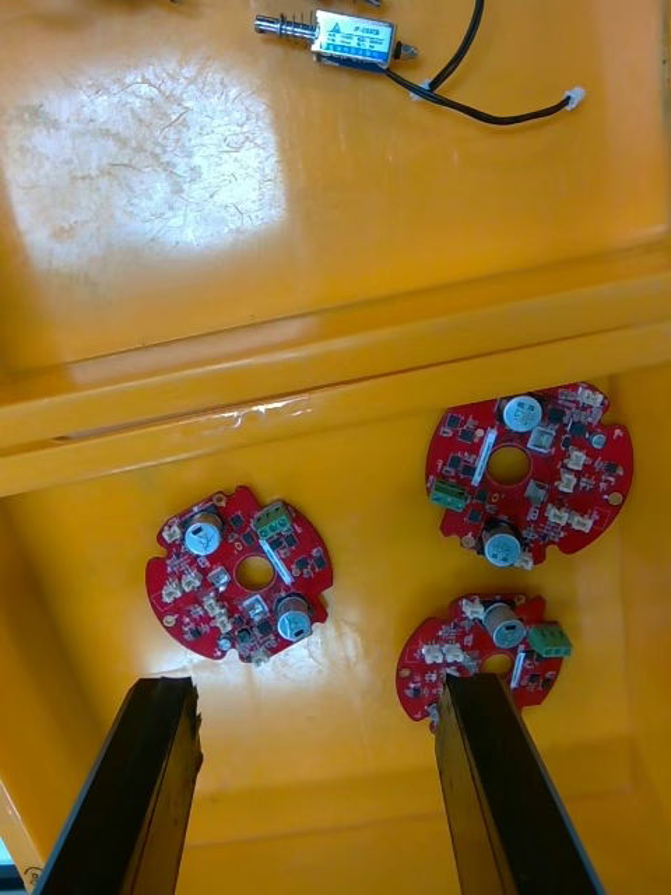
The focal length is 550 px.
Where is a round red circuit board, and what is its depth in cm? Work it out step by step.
Location: (422, 666)
Opposite edges: (397, 669), (529, 644)
Span in pixels = √((529 - 397)² + (669 - 644)²) = 134 px
Physical span ≈ 7.0 cm
Distance from the camera = focal length × physical span / span in pixels = 550 × 7.0 / 134 = 28.7 cm
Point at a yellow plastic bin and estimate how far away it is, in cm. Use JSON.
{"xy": [192, 249], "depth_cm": 23.8}
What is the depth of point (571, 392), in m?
0.240
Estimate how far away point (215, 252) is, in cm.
23.8
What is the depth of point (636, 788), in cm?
31.5
